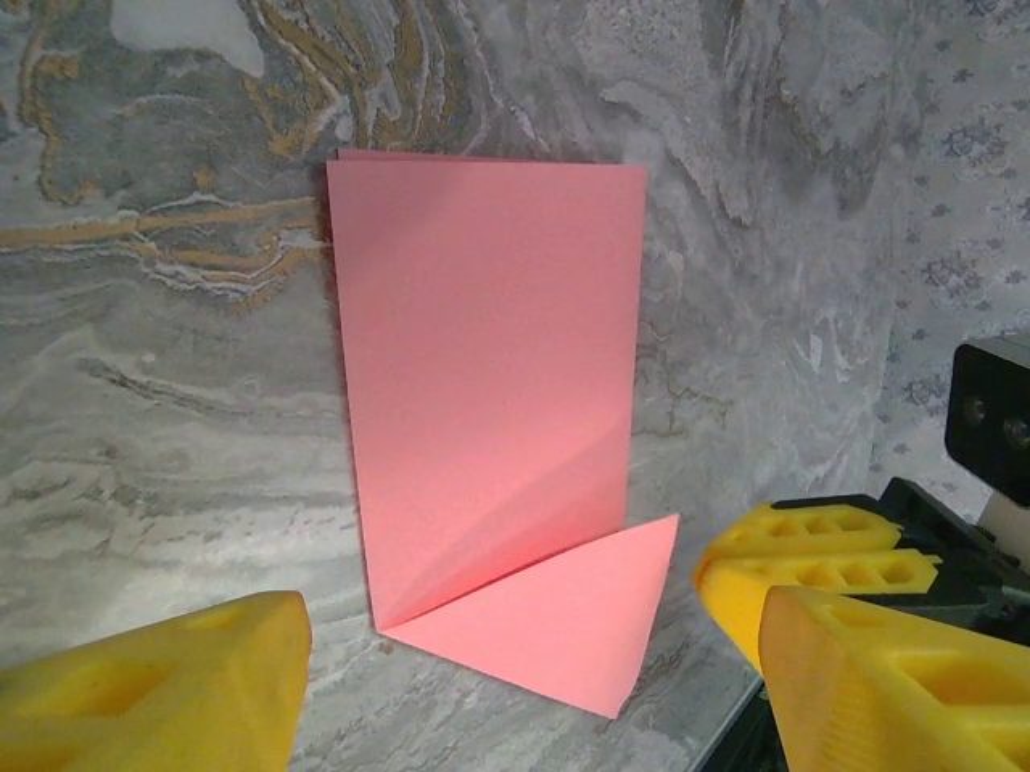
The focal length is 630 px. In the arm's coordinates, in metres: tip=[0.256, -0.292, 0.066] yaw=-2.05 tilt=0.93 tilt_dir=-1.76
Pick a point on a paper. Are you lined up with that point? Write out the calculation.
Paper: at (488, 274)
Going straight down, the gripper lands at: (325, 529)
Gap right in the picture ≈ 0.045 m
Gap up in the picture ≈ 0.048 m
Picture right, in the arm's axes = (cos(yaw), sin(yaw)) = (cos(-2.05), sin(-2.05)) = (-0.461, -0.887)
Picture up, in the arm's axes = (-sin(yaw), cos(yaw)) = (0.887, -0.461)
Move = gap right * picture right + gap up * picture up = 0.045 * (-0.461, -0.887) + 0.048 * (0.887, -0.461) = (0.022, -0.062) m
New position = tip + move = (0.256, -0.292) + (0.022, -0.062) = (0.278, -0.354) m
Distance to move = sqrt(0.022^2 + (-0.062)^2) = 0.066 m
Lined up (within 0.02 m)? 0.066 >= 0.02, so no
